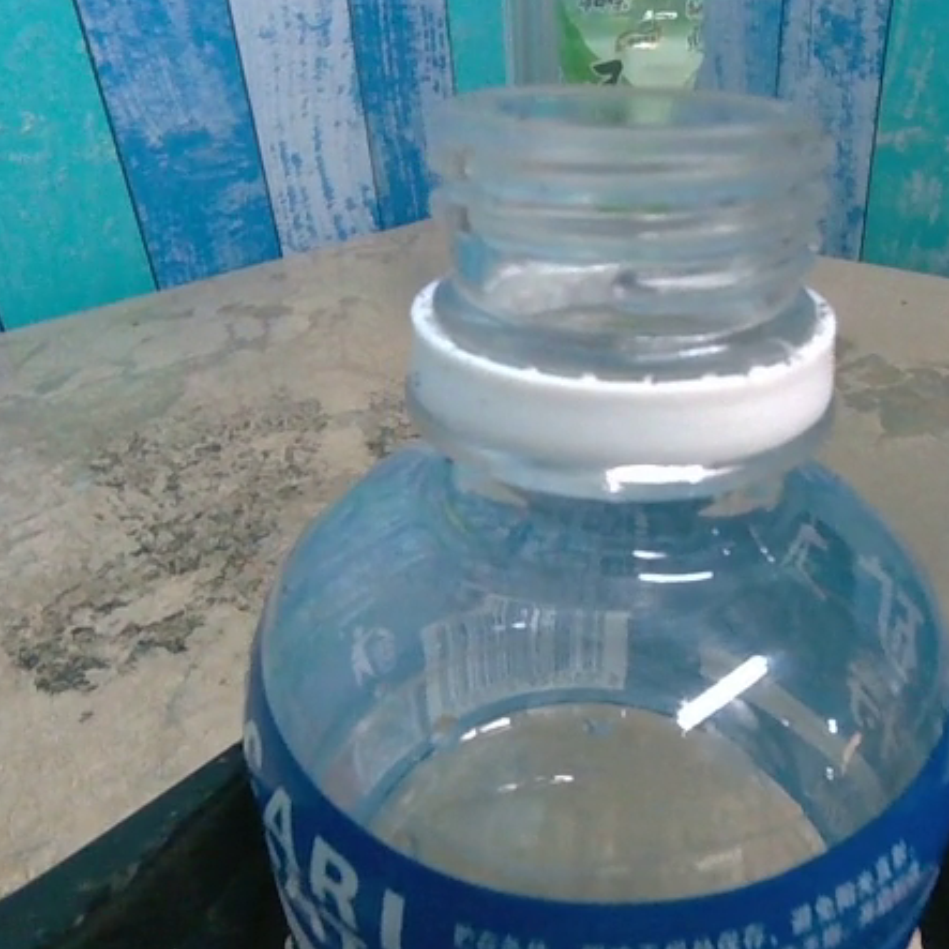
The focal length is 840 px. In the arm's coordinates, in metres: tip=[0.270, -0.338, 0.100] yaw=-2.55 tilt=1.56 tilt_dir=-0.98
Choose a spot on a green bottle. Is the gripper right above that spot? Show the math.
Green bottle: at (630, 9)
Spot straight below the gripper: below the image
Gap right in the image ≈ 0.013 m
Gap up in the image ≈ 0.330 m
Image right, in the arm's axes = (cos(yaw), sin(yaw)) = (cos(-2.55), sin(-2.55)) = (-0.830, -0.558)
Image up, in the arm's axes = (-sin(yaw), cos(yaw)) = (0.558, -0.830)
Move = gap right · image right + gap up · image up = 0.013 · (-0.830, -0.558) + 0.330 · (0.558, -0.830) = (0.173, -0.281) m
New position = tip + move = (0.270, -0.338) + (0.173, -0.281) = (0.443, -0.619) m
Distance to move = √(0.173² + (-0.281)²) = 0.330 m
Lined up (within 0.02 m)? 0.330 ≥ 0.02, so no
